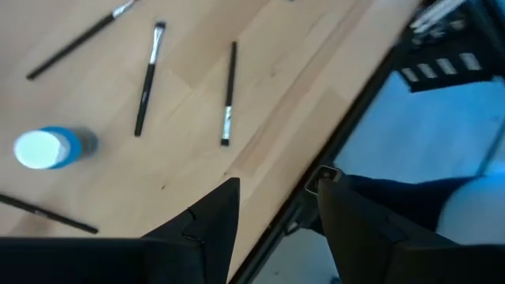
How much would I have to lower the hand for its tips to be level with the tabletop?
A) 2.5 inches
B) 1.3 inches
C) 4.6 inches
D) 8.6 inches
D) 8.6 inches
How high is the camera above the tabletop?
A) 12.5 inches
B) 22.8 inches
A) 12.5 inches
